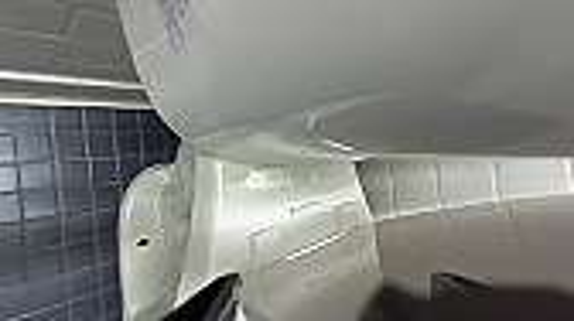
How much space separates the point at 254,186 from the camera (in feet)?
1.08

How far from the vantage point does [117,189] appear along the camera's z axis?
1.979 feet

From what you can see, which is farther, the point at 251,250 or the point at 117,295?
the point at 117,295

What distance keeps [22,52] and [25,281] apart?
1.204 ft

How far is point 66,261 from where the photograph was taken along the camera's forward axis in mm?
538

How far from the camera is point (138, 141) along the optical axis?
63.8 cm

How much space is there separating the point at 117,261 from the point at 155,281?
81 millimetres

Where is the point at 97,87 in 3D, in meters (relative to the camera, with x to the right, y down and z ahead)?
(-0.325, -0.145, 0.535)

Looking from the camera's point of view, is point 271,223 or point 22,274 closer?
point 271,223

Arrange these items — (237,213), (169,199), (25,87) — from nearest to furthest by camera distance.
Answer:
(237,213) → (25,87) → (169,199)

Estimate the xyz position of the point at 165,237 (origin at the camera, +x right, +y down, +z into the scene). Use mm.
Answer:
(-239, 139, 623)

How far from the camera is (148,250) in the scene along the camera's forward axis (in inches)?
23.56

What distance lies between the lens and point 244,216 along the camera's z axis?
1.035 ft

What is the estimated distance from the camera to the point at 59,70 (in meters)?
0.45

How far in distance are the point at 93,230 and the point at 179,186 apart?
0.578 feet

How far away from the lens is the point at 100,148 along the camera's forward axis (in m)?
0.59

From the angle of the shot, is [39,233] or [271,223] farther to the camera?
[39,233]

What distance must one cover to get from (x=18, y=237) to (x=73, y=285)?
12.0 cm

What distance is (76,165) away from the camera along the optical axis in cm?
56.3

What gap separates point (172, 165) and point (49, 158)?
0.21 m

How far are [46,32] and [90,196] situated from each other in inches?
12.50

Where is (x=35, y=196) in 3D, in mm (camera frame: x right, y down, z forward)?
(-422, 46, 520)

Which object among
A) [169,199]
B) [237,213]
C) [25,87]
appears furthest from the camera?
[169,199]
